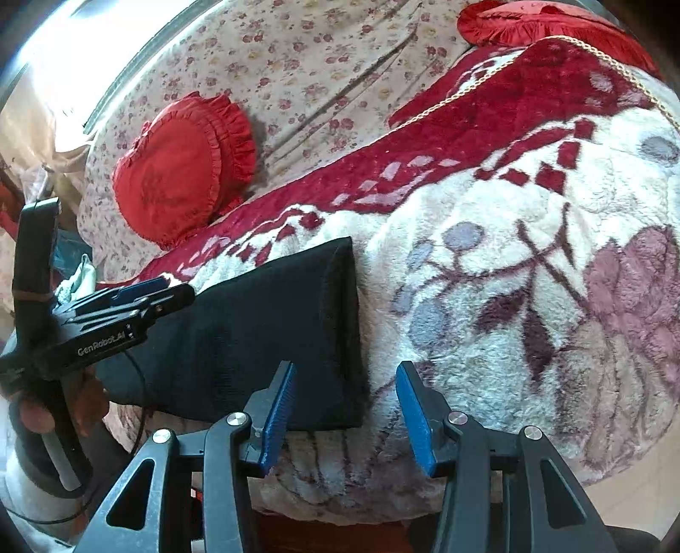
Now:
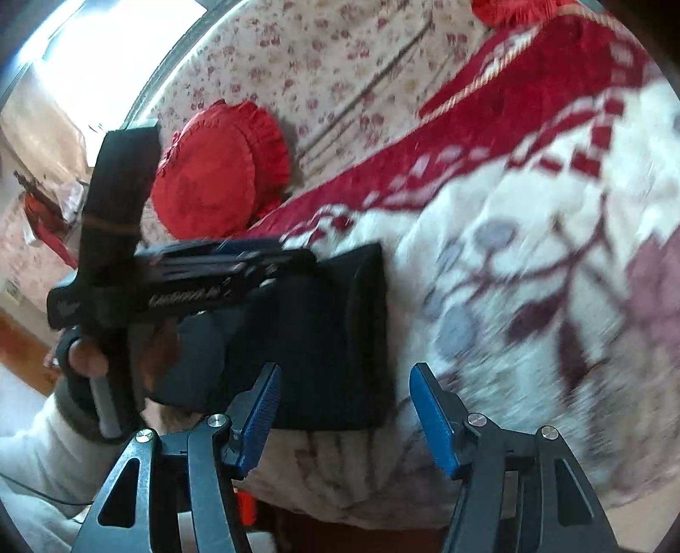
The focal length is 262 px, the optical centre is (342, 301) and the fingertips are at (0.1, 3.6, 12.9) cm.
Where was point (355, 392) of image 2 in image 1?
[331, 384]
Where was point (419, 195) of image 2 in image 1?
[389, 198]
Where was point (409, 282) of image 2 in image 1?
[379, 277]
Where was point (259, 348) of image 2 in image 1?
[226, 345]
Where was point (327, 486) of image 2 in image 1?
[302, 481]
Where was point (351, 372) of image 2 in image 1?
[327, 363]
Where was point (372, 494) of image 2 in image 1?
[348, 488]
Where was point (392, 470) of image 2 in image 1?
[369, 461]
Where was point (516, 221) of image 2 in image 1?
[484, 225]
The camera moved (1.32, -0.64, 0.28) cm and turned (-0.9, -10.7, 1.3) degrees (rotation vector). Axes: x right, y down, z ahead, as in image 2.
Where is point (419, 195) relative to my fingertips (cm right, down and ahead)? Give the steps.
In image 1: (389, 198)
Lens distortion: too large to triangulate
Estimated depth ≈ 19.1 cm
Right of the camera ≈ 6.2 cm
Down from the camera ≈ -8.5 cm
From the fingertips = (right, down, depth) - fingertips = (6.2, -8.5, 19.1) - (0.1, 3.6, 12.9) = (6.1, -12.1, 6.2) cm
Between the fingers? no
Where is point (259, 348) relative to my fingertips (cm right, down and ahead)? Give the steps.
In image 1: (226, 345)
Lens distortion: too large to triangulate
Estimated depth ≈ 18.4 cm
Right of the camera ≈ -6.1 cm
Down from the camera ≈ 3.5 cm
From the fingertips = (right, down, depth) - fingertips = (-6.1, 3.5, 18.4) - (0.1, 3.6, 12.9) = (-6.2, -0.1, 5.5) cm
Between the fingers? no
